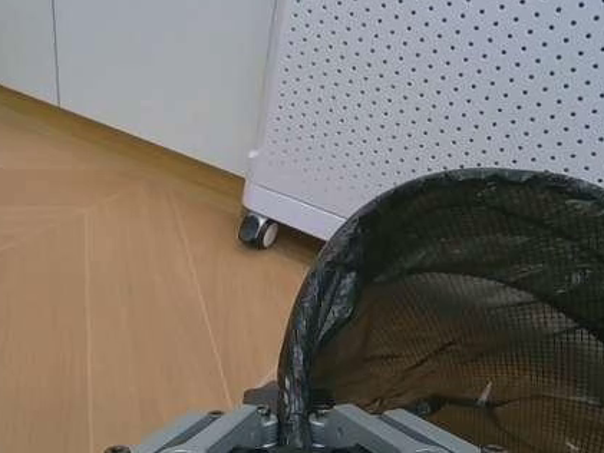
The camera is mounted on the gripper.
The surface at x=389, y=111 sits 68.3 centimeters from the camera.
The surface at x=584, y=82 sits 58.7 centimeters from the camera.
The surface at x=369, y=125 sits 70.1 centimeters from the camera.
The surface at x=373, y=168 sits 71.8 centimeters from the camera.
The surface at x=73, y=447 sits 49.0 centimeters from the camera.
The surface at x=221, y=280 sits 76.2 centimeters from the camera.
